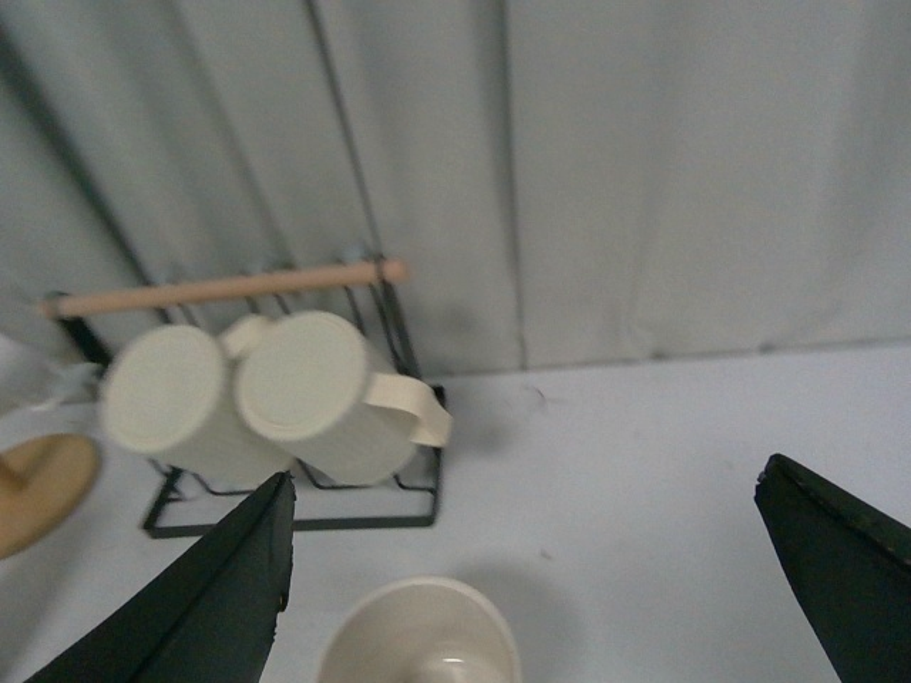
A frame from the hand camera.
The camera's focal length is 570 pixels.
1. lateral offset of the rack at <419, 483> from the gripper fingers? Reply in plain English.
Looks like 3.7 cm left.
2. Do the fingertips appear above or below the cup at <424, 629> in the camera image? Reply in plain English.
In the camera image, the fingertips are above the cup at <424, 629>.
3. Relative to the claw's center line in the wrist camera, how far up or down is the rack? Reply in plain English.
23.4 cm down.
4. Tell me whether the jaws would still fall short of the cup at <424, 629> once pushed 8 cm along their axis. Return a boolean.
True
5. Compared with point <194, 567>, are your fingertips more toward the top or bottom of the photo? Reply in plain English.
The fingertips are nearer the top of the photo than point <194, 567>.
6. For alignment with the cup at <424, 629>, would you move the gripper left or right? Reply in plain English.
Should be left.
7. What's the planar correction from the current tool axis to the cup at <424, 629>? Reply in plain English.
It's 2.6 cm left and 22.8 cm down in the gripper's frame.
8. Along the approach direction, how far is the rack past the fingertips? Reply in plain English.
Something like 24.5 cm.
